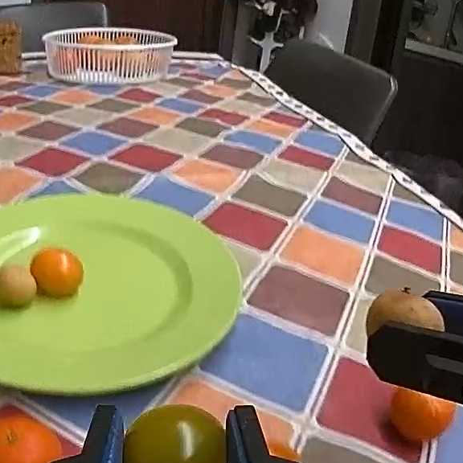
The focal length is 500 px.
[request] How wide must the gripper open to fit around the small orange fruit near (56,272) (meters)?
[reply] Close to 0.035 m.
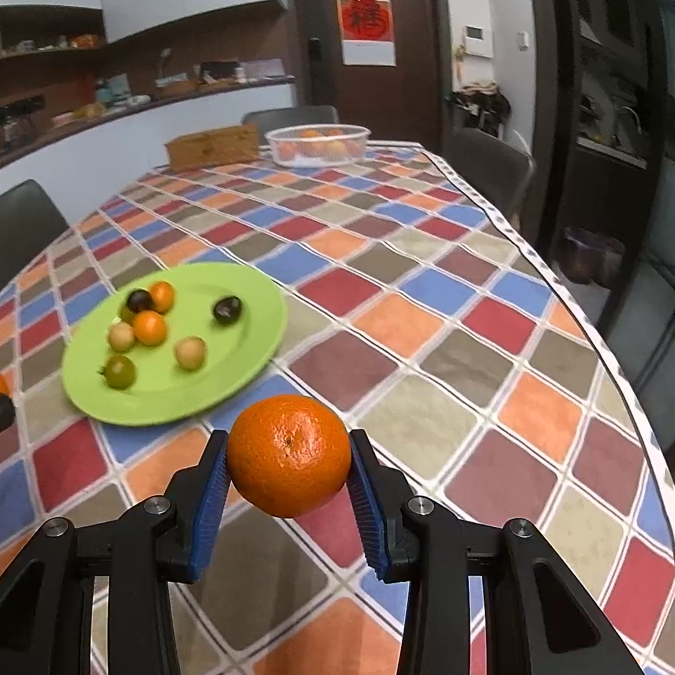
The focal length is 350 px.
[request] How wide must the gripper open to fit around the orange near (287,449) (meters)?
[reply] Close to 0.040 m.
